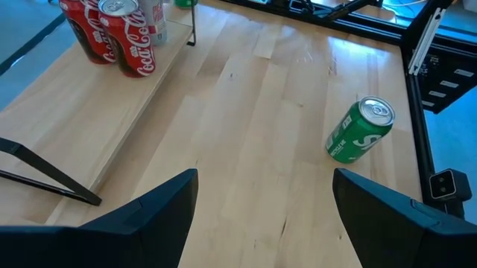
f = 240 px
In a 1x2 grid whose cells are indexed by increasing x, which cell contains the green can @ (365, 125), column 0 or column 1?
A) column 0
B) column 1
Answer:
B)
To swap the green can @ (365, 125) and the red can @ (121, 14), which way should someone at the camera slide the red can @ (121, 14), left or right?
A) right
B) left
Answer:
A)
